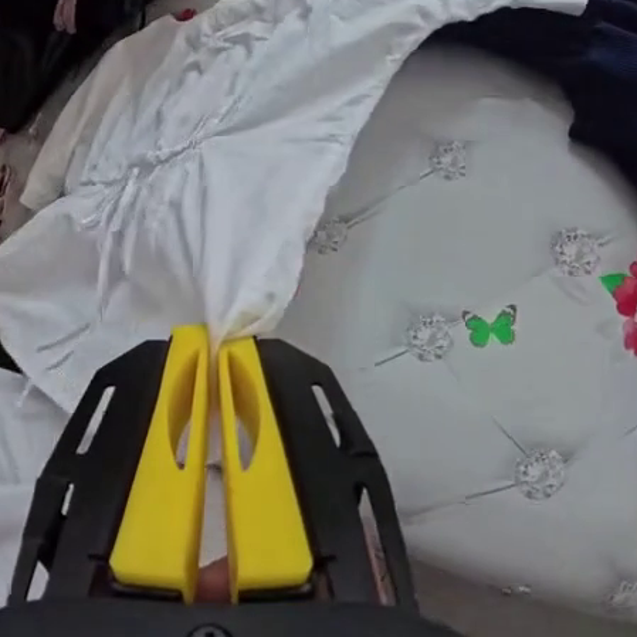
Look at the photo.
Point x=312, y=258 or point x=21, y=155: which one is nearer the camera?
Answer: point x=312, y=258
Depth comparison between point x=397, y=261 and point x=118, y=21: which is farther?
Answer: point x=118, y=21
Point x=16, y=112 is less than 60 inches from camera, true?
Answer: yes
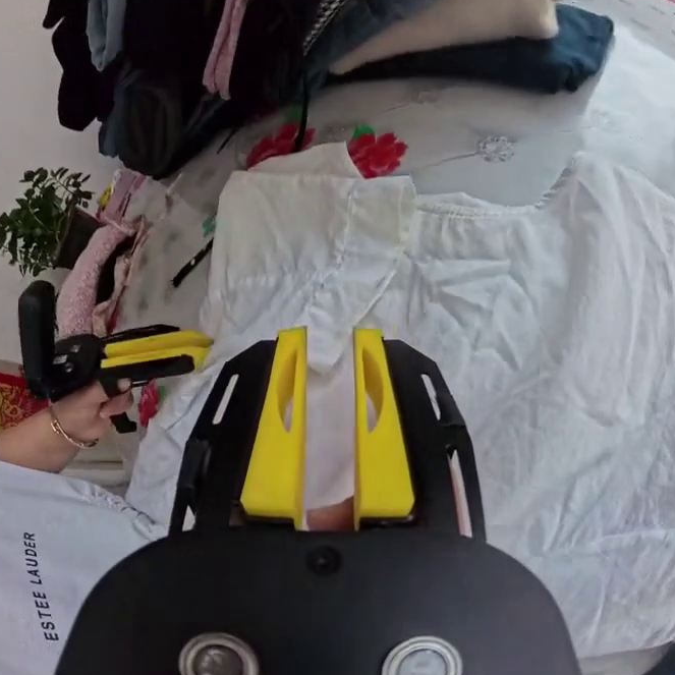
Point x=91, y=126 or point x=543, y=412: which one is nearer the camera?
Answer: point x=543, y=412
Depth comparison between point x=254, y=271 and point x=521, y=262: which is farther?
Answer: point x=254, y=271
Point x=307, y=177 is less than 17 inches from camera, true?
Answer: yes
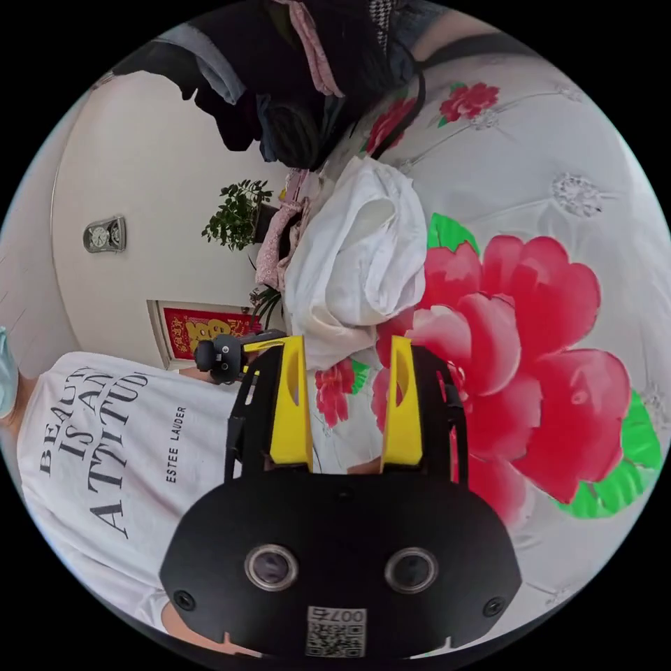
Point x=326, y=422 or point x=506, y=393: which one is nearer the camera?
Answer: point x=506, y=393
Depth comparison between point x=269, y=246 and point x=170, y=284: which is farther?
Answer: point x=170, y=284
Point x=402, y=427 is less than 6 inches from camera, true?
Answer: yes
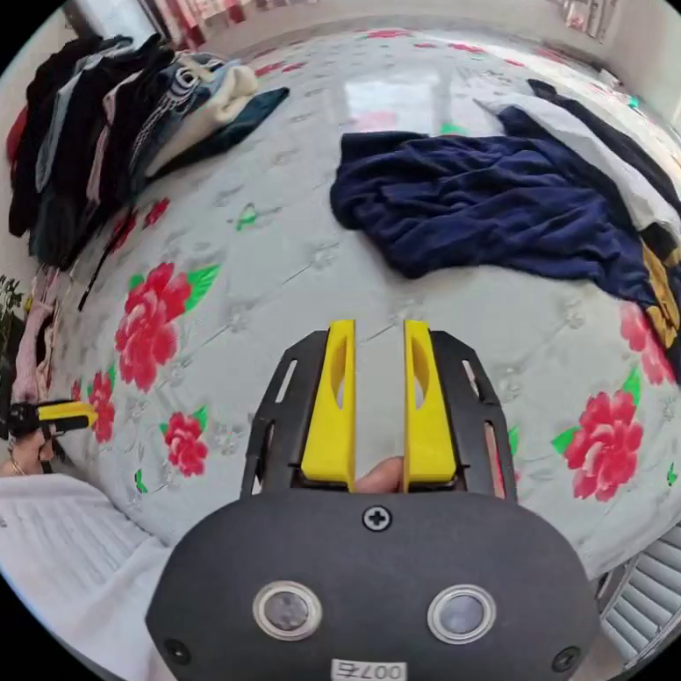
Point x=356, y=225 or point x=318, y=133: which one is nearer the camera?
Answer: point x=356, y=225
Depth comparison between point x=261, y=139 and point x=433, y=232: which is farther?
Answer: point x=261, y=139
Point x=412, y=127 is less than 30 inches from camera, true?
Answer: yes
